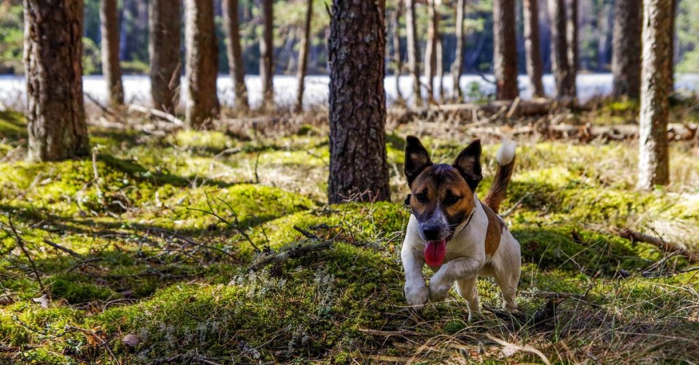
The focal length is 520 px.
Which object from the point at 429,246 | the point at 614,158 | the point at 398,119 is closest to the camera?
the point at 429,246

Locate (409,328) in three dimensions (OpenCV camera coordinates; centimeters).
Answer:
(42, 102, 365)

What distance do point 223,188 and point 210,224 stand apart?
0.85 meters

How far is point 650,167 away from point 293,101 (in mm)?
10391

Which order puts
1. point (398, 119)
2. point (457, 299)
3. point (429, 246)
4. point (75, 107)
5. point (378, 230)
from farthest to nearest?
point (398, 119) > point (75, 107) > point (378, 230) > point (457, 299) > point (429, 246)

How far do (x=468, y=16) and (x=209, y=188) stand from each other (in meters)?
65.4

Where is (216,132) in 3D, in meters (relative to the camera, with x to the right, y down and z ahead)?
(-2.82, -1.06, 11.14)

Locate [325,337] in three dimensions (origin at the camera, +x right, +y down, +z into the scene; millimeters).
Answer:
(-163, 1071, 3623)

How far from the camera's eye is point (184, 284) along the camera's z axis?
4.36 meters

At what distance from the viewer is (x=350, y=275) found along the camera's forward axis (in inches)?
163

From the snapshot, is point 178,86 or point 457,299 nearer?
point 457,299

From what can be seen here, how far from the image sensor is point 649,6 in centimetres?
661

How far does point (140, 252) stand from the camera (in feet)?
17.0

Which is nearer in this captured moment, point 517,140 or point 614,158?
point 614,158

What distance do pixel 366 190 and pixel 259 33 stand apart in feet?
85.4

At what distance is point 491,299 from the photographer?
173 inches

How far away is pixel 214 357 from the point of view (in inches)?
135

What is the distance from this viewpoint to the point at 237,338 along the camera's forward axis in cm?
362

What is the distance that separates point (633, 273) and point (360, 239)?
7.75ft

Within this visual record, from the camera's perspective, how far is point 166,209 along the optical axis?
22.1 ft

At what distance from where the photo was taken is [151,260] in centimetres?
527

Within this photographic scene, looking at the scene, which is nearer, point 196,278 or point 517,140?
point 196,278

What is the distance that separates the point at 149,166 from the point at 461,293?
5850 millimetres
